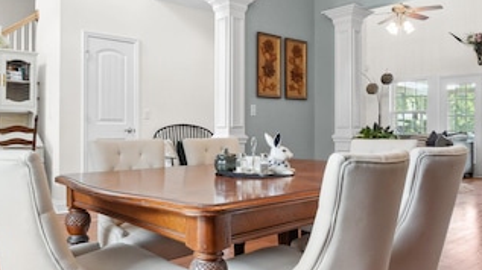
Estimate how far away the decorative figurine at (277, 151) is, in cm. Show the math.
Endpoints: (277, 132), (281, 174)
True span ≈ 21.4 cm
Apparent span = sqrt((281 - 277)^2 + (174 - 132)^2) = 42 px
Focal length ≈ 450 px
Depth = focal length * true span / apparent span = 450 * 21.4 / 42 = 229.3 cm
